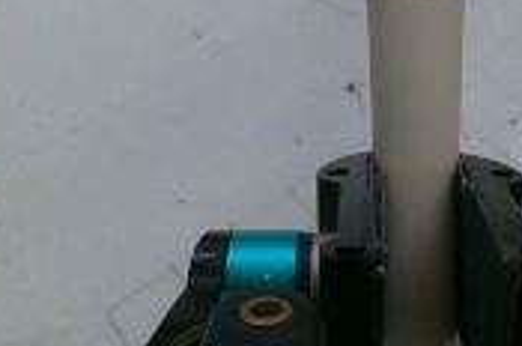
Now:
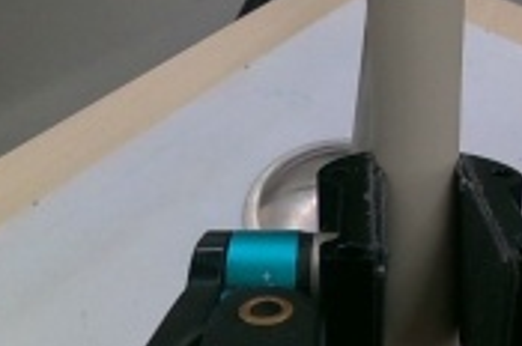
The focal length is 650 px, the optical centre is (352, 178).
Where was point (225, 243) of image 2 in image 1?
on the gripper
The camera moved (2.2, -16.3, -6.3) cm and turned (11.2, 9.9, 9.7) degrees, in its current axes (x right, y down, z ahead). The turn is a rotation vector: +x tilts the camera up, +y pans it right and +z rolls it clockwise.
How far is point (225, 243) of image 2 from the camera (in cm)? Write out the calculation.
Match in image 1: it moves with the camera, so can't triangulate
Estimated depth ≈ 8.5 cm
